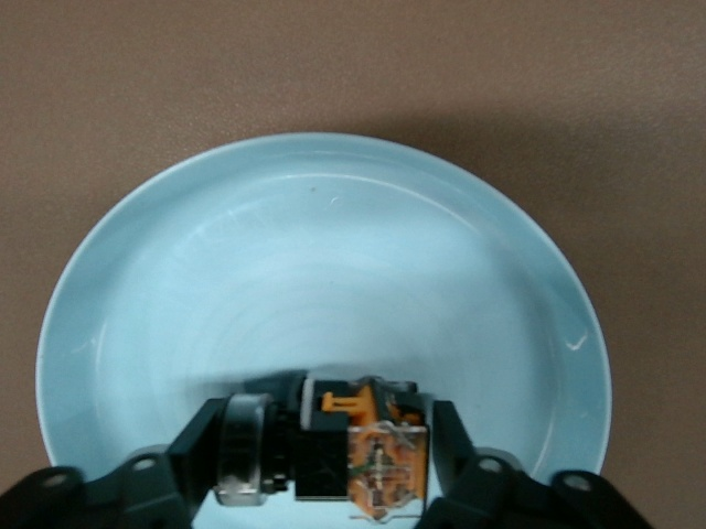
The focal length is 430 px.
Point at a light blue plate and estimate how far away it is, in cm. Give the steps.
Position in the image: (329, 254)
Edges: (50, 305), (592, 307)
Size in pixels = sqrt((592 - 50)^2 + (307 - 305)^2) = 542 px
True size: about 16.4 cm
Distance = focal length * true size / size in pixels = 430 * 16.4 / 542 = 13.0 cm
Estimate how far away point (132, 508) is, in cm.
8.9
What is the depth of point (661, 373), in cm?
15.4
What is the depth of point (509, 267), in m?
0.137
